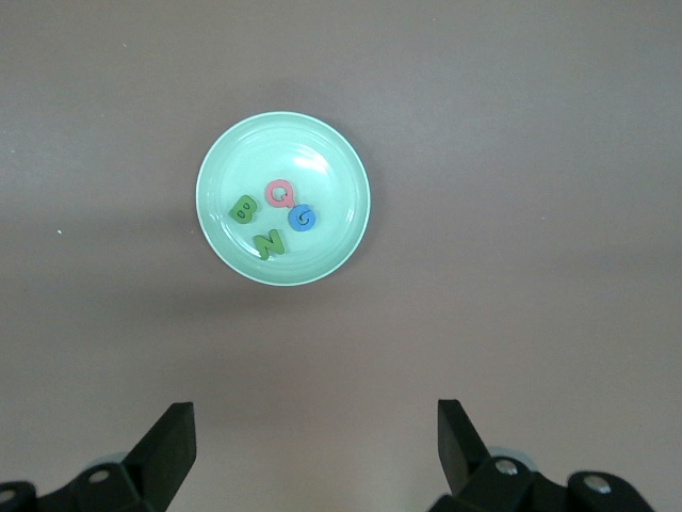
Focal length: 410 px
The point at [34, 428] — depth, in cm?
Estimated at 55.3 cm.
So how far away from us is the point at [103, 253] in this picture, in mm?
Around 502 mm.
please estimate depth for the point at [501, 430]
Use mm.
Maybe 574 mm.
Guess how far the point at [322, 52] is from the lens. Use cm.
The point at [322, 52] sits about 46.0 cm away.
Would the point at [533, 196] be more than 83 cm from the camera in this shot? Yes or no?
No
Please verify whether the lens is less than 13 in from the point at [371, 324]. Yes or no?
No
